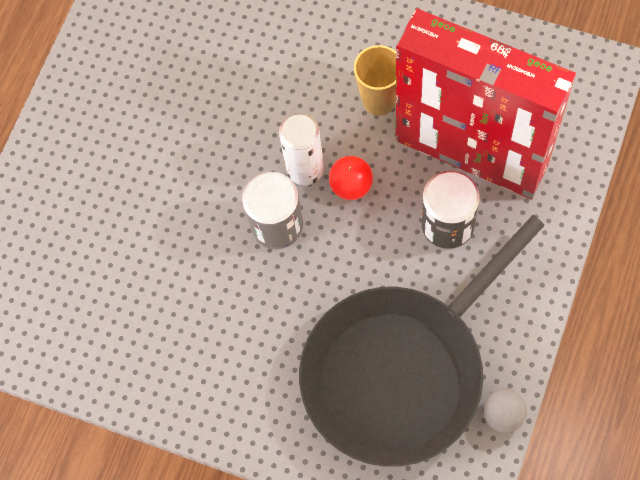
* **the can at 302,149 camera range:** 5.4 feet
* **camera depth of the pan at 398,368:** 5.5 feet
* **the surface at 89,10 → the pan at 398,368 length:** 2.4 feet
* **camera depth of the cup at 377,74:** 5.8 feet
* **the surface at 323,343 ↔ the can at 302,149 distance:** 0.9 feet
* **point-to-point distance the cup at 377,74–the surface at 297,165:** 0.6 feet
